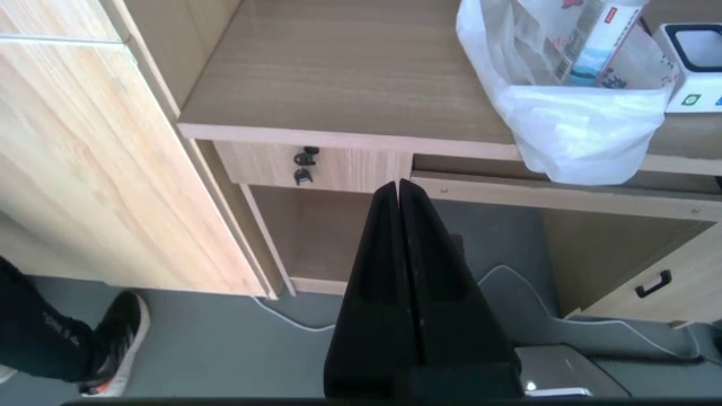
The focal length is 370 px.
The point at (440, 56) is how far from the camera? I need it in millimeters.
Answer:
Roughly 582 millimeters.
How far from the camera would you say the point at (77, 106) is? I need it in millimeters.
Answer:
Roughly 491 millimeters.
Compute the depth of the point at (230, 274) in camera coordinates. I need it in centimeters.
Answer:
About 90.4 centimeters.
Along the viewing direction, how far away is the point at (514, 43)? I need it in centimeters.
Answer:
The point at (514, 43) sits about 58.7 centimeters away.
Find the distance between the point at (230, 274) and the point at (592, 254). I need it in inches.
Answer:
It comes to 35.4 inches.
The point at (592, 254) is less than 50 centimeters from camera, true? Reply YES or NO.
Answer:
NO
